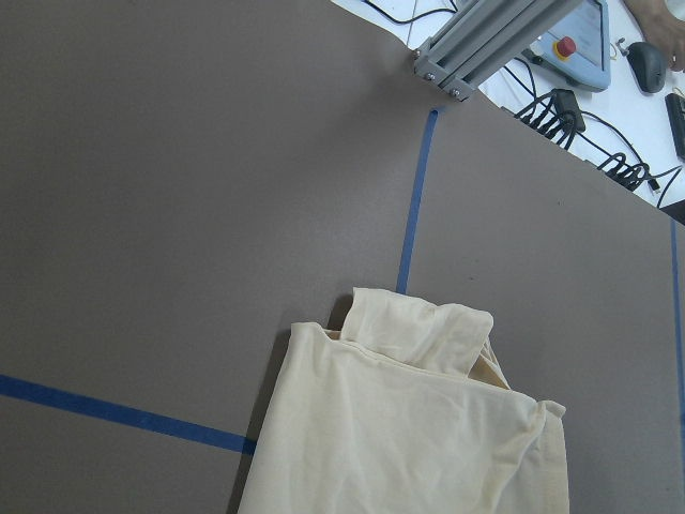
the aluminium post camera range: 458 mm
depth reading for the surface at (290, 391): 340 mm
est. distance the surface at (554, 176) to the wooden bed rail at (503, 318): no wooden bed rail visible
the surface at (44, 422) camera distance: 278 mm
